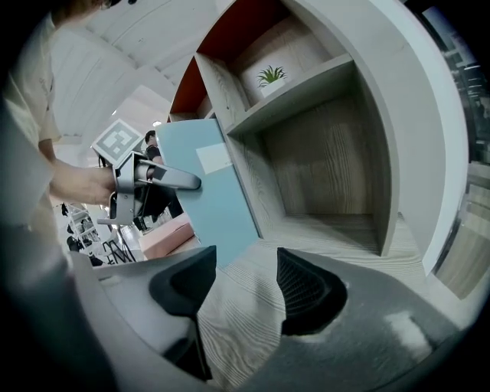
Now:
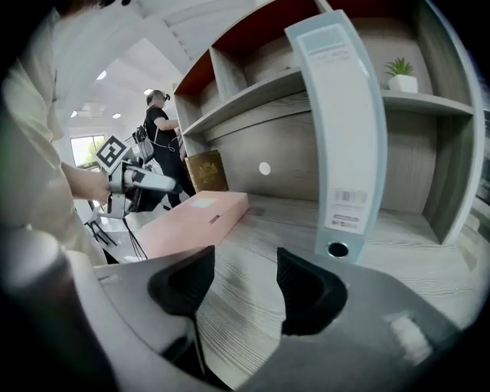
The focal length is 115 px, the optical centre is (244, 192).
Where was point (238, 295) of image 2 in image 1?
hidden
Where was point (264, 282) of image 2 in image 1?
hidden
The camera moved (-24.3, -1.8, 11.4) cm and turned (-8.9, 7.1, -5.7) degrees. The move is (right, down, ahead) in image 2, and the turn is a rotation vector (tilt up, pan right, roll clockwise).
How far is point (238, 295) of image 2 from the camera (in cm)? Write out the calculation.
In image 1: hidden, so can't triangulate
Depth ≈ 15.5 cm
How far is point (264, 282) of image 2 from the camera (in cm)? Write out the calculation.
In image 1: hidden, so can't triangulate
Depth ≈ 16.9 cm
